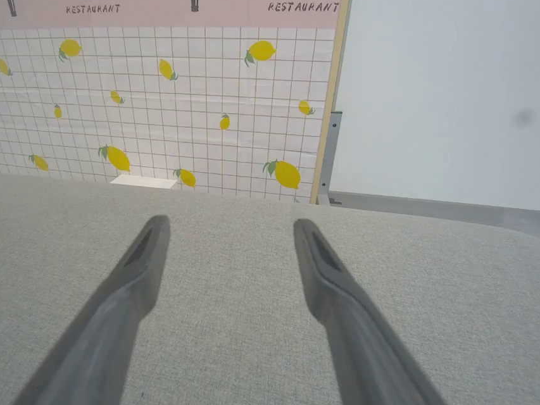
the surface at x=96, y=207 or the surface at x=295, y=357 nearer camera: The surface at x=295, y=357
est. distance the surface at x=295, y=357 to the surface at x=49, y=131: 45.9 in
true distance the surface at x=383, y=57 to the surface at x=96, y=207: 35.0 in
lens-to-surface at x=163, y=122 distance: 37.6 in
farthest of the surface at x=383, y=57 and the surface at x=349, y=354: The surface at x=383, y=57
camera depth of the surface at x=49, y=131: 39.6 in
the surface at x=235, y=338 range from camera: 10.4 in
